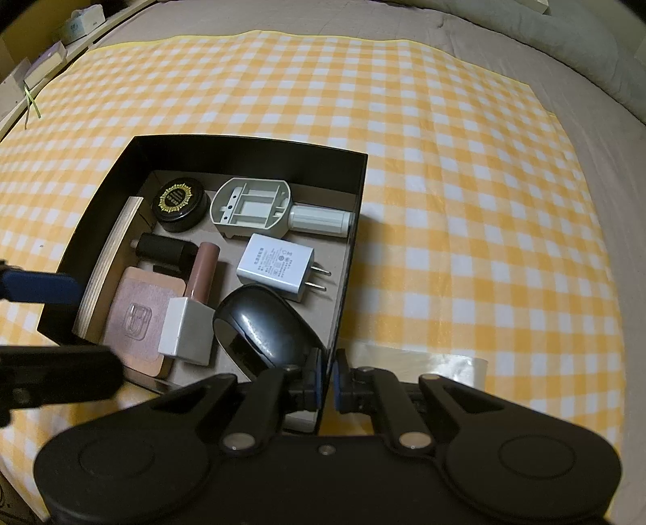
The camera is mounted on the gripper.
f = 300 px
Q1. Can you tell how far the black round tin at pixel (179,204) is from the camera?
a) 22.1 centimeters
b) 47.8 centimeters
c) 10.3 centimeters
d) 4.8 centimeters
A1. a

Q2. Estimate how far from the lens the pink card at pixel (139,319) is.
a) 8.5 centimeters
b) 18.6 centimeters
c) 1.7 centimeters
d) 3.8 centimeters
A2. b

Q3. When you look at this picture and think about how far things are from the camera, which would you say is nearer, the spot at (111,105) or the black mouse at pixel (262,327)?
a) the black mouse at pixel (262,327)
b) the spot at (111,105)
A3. a

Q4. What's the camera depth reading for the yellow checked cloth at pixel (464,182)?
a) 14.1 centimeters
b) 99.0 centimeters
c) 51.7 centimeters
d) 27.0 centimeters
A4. d

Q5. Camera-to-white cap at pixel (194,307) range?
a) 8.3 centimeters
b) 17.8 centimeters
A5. b

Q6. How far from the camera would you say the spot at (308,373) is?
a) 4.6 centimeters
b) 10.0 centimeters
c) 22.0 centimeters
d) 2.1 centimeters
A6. b

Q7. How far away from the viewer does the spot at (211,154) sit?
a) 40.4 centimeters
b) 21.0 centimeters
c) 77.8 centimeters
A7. b

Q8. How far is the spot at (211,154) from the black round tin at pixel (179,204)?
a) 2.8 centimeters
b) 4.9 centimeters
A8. b

